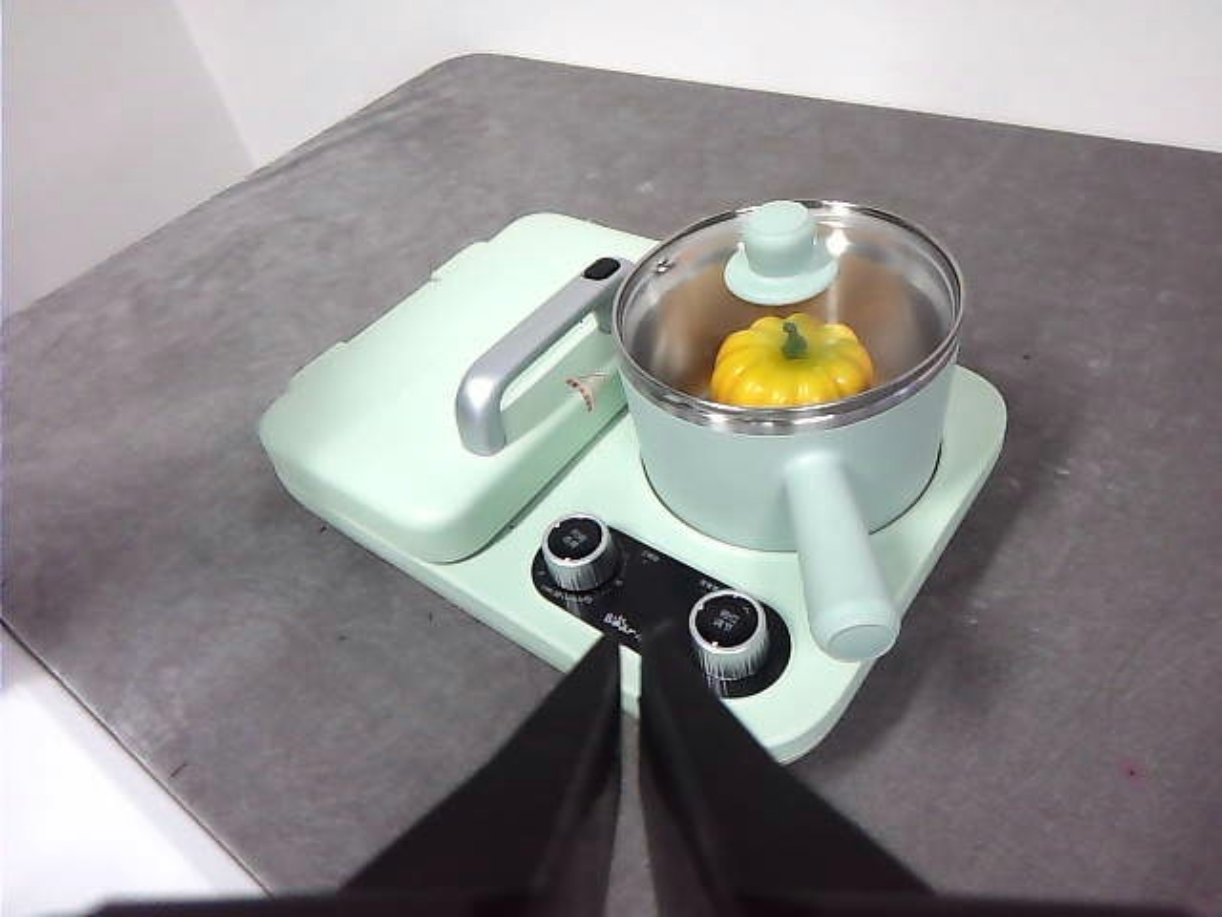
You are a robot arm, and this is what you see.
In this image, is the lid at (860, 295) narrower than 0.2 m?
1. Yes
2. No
1. Yes
